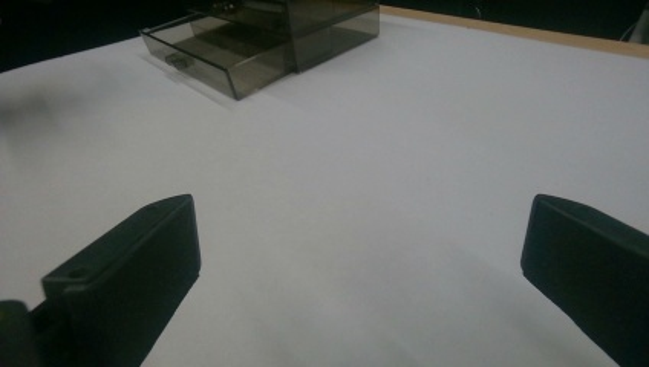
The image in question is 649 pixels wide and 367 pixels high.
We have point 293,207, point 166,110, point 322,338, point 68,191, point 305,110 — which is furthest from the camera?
point 166,110

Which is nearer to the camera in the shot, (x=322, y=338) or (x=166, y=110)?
(x=322, y=338)

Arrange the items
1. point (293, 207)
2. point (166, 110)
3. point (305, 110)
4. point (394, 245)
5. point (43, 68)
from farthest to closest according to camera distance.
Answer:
point (43, 68) → point (166, 110) → point (305, 110) → point (293, 207) → point (394, 245)

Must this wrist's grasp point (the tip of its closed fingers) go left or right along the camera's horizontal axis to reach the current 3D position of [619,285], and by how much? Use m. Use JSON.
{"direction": "right", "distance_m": 0.050}

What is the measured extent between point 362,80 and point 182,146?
176 mm

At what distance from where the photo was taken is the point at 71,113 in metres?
0.33

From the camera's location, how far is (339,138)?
253 mm

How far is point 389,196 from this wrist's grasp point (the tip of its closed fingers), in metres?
0.09

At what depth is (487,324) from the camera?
0.14 meters

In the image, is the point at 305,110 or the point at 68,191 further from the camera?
the point at 305,110

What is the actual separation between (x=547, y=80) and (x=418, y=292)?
0.25 m

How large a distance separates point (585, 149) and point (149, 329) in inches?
10.12

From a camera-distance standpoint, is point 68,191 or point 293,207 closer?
point 293,207

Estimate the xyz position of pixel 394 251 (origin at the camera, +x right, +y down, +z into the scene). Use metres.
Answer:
(0.036, 0.035, 0.169)

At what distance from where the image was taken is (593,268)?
0.233ft

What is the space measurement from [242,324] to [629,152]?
249 millimetres

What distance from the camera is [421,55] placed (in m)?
0.35

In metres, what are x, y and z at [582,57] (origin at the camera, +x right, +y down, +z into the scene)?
(0.248, -0.121, 0.317)

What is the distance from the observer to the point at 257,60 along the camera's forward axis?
0.32 metres

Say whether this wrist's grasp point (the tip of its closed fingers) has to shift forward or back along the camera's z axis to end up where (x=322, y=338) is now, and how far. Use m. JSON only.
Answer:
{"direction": "forward", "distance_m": 0.026}

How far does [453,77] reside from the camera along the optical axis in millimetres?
311

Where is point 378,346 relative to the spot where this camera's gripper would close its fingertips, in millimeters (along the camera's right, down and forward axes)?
(13, 60, 22)

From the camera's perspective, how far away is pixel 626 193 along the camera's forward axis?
18.2 centimetres

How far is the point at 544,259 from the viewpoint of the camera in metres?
0.08

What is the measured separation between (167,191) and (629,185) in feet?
0.92

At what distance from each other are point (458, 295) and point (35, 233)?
0.797 ft

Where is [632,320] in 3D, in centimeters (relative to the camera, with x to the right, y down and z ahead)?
(5.9, 2.6, 6.4)
